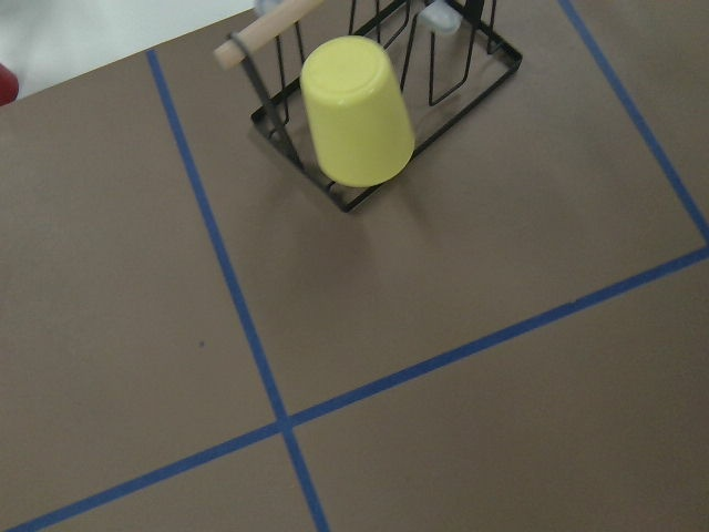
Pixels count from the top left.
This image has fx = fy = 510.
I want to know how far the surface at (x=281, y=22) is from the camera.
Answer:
0.315 metres
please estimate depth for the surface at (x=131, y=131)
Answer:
0.505 metres
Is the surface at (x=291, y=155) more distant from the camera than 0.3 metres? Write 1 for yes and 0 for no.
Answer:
1
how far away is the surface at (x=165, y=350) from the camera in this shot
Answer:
0.456 metres
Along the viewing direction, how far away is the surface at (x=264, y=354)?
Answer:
0.449 metres
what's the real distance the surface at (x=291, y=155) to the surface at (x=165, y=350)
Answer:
0.208 metres
